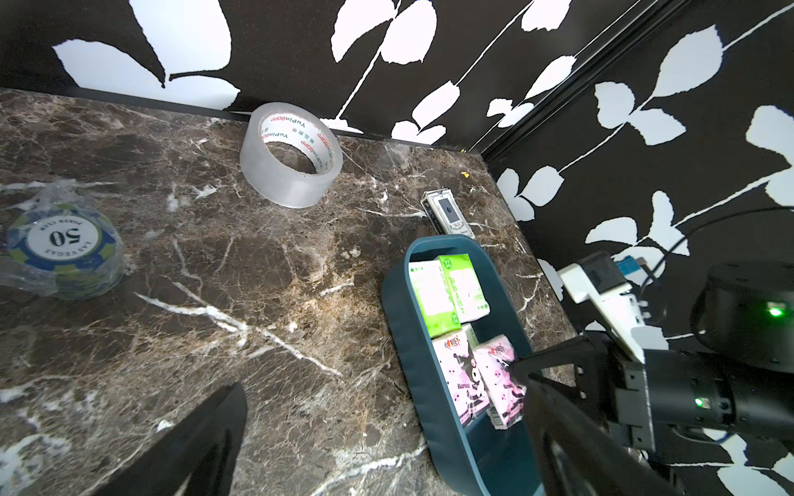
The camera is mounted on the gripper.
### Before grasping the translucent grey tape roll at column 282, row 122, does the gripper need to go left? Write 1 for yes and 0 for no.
1

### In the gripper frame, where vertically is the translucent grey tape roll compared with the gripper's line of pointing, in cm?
up 5.7 cm

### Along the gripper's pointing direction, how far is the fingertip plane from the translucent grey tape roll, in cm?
27.2 cm

